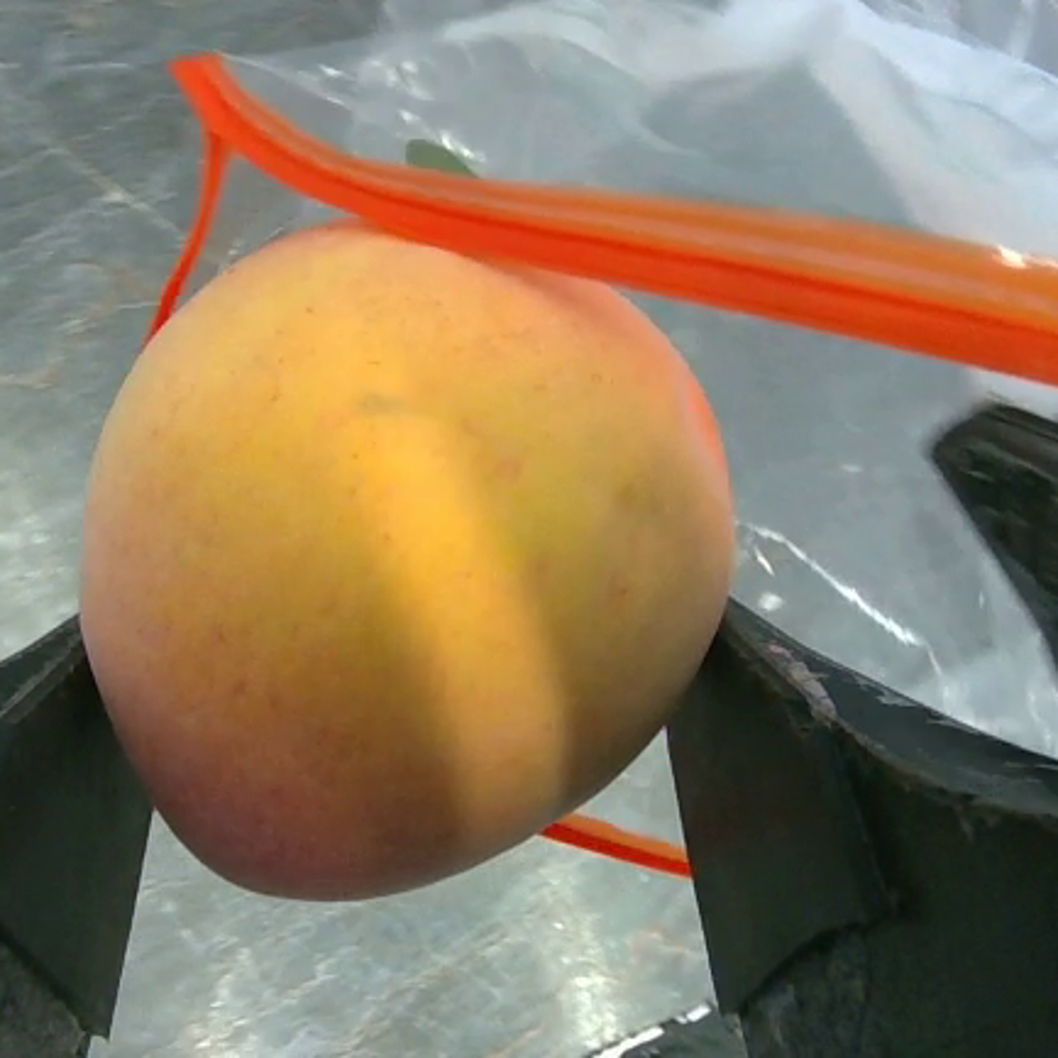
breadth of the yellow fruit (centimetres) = 6.8
